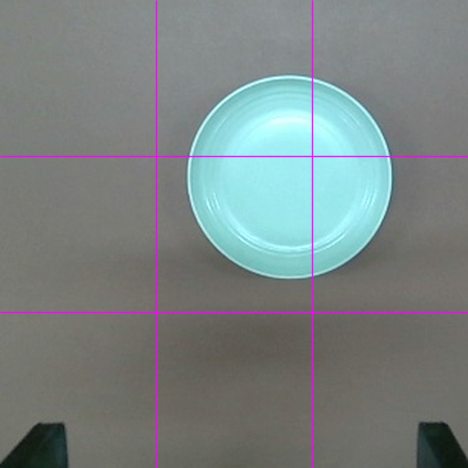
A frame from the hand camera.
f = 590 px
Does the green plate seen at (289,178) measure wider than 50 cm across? Nope.
